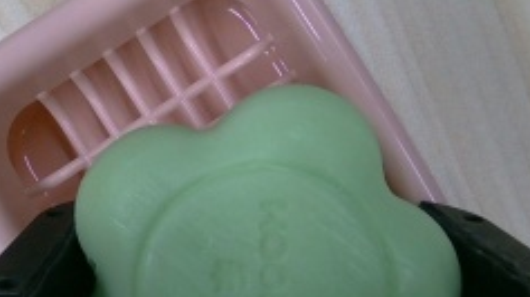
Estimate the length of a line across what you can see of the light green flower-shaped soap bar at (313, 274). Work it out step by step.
Physical span ~ 5.5 cm
Opposite edges: (97, 274), (457, 274)
Span in pixels = 457 - 97 = 360 px
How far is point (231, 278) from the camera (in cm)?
6.8
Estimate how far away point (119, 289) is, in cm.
7.4
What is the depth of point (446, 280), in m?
0.07
